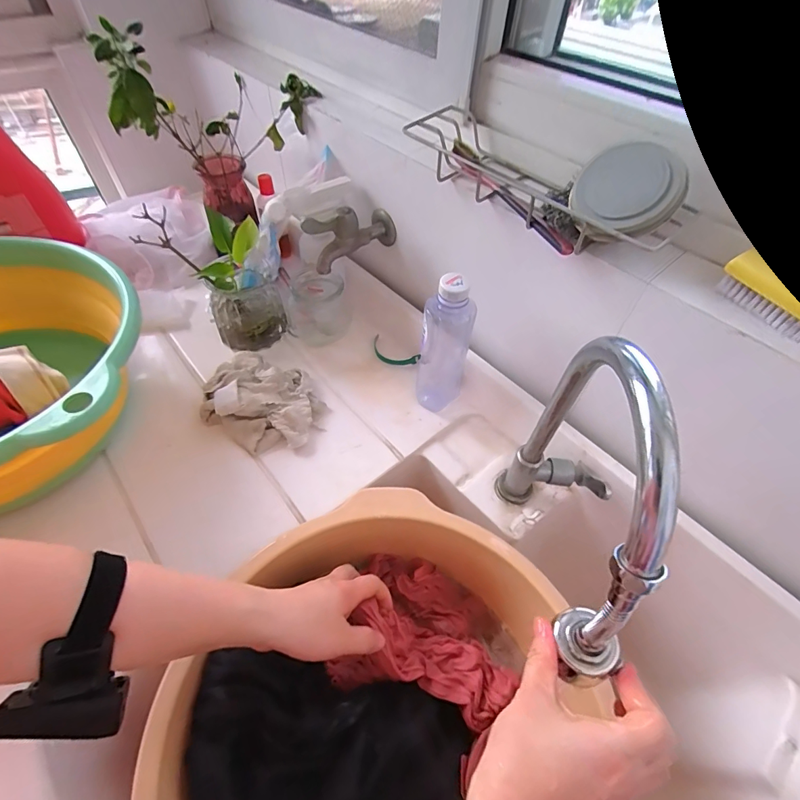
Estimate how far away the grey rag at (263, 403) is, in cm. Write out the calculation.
Opposite edges: (214, 372), (310, 440)
Actual size: about 14.8 cm
Apparent size = sqrt((310 - 214)^2 + (440 - 372)^2) = 118 px
Focal length: about 420 px
Depth = focal length * actual size / apparent size = 420 * 14.8 / 118 = 52.7 cm
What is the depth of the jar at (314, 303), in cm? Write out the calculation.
Opposite edges: (313, 270), (313, 346)
Actual size: about 10.7 cm
Apparent size = 346 - 270 = 76 px
Depth = focal length * actual size / apparent size = 420 * 10.7 / 76 = 59.1 cm
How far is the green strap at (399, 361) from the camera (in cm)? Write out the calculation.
Opposite edges: (372, 342), (418, 362)
Actual size: about 7.1 cm
Apparent size = sqrt((418 - 372)^2 + (362 - 342)^2) = 50 px
Depth = focal length * actual size / apparent size = 420 * 7.1 / 50 = 59.6 cm
